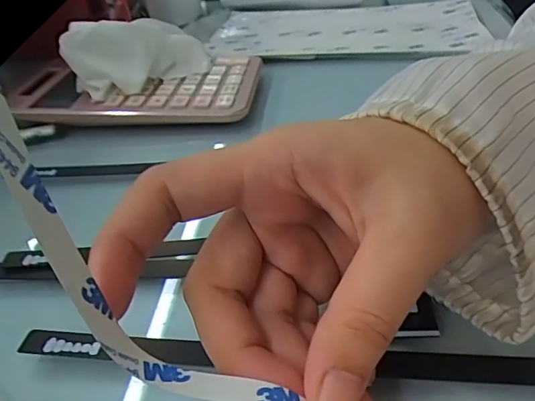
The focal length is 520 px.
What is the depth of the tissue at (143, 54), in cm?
37.8
